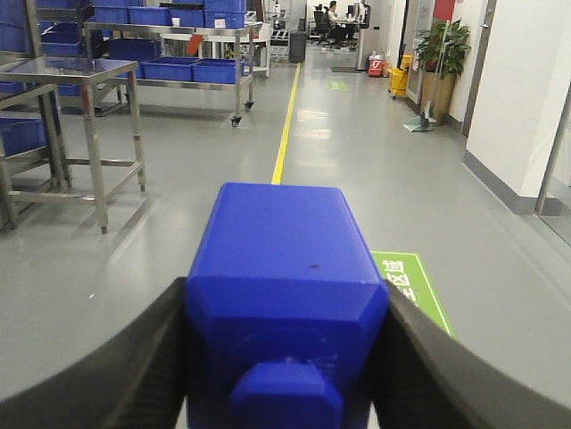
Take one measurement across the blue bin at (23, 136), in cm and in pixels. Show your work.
Physical size ≈ 18.2 cm
Edge pixels: (18, 118), (27, 150)
Apparent size = √((27 − 18)² + (150 − 118)²) = 33 px
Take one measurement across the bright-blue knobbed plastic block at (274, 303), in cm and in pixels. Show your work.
Physical size ≈ 4.4 cm
Edge pixels: (186, 306), (387, 300)
Apparent size = √((387 − 186)² + (306 − 300)²) = 201 px
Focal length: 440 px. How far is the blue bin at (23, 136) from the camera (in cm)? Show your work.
Distance = focal length × physical size ÷ apparent size = 440 × 18.2 ÷ 33 = 242.7 cm
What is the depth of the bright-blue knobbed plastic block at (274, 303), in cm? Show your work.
Distance = focal length × physical size ÷ apparent size = 440 × 4.4 ÷ 201 = 9.6 cm
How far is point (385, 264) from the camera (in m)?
2.063
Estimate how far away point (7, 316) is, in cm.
162.4
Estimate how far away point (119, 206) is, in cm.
250.4
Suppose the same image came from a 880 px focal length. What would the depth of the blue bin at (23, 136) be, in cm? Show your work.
Distance = focal length × physical size ÷ apparent size = 880 × 18.2 ÷ 33 = 485.3 cm
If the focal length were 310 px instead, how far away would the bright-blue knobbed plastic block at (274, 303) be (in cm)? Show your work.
Distance = focal length × physical size ÷ apparent size = 310 × 4.4 ÷ 201 = 6.8 cm
